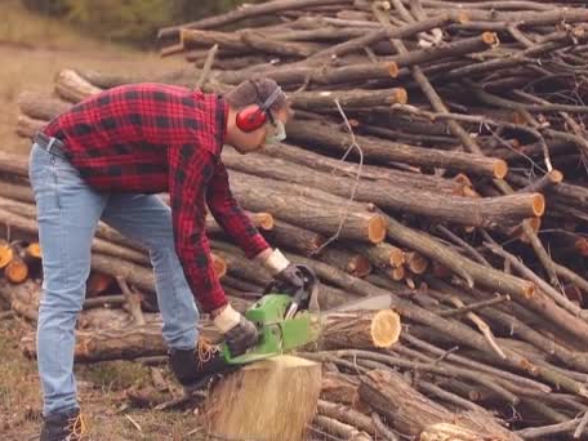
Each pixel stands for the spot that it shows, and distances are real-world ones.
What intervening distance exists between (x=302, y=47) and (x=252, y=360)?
3722 mm

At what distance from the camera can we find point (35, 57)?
2248 cm

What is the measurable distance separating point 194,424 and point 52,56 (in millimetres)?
18696

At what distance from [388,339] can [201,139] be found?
1.62 m

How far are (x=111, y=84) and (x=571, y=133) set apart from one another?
4025 mm

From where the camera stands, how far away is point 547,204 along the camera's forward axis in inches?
262

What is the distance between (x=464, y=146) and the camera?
6.81 m

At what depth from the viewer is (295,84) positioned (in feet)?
25.1

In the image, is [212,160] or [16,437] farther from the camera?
[16,437]

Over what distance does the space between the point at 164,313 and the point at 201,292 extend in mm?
709

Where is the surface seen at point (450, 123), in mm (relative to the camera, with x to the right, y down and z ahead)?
(1017, -632, 6844)

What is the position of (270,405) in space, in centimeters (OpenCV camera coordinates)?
(-12, 91, 517)

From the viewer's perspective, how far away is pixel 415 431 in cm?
487

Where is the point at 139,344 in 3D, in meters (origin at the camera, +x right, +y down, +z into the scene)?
(-0.89, 0.72, 6.08)

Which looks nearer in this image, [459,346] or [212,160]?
[212,160]

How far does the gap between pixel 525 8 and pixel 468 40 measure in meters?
1.43

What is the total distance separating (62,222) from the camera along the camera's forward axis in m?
4.75

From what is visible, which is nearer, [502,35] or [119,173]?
[119,173]

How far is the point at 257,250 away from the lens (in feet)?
17.0

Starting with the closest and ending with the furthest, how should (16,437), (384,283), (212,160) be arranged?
(212,160), (16,437), (384,283)

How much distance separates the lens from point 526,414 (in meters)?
5.69

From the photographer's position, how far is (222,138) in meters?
4.64

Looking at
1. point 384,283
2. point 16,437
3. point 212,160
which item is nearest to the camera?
point 212,160
